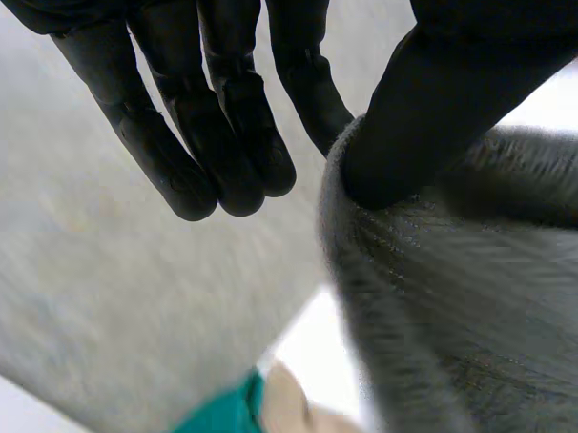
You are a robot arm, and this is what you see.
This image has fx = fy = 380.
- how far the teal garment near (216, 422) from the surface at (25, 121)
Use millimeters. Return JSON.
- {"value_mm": 564}
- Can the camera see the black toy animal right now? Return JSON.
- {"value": false}
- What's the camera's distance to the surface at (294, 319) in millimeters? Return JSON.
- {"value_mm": 802}
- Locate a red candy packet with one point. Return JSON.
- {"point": null}
